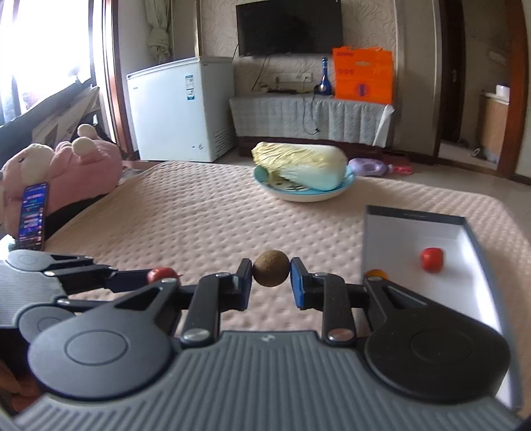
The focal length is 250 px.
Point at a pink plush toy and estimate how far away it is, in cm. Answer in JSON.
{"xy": [83, 166], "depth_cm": 43.1}
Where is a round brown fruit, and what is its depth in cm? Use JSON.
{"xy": [270, 273], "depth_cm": 13.4}
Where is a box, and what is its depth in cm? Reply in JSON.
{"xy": [415, 219], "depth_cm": 32.8}
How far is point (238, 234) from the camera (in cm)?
37.2
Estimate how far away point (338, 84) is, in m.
1.534
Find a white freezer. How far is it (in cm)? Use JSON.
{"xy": [179, 106], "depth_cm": 174.9}
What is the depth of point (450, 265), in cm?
26.8
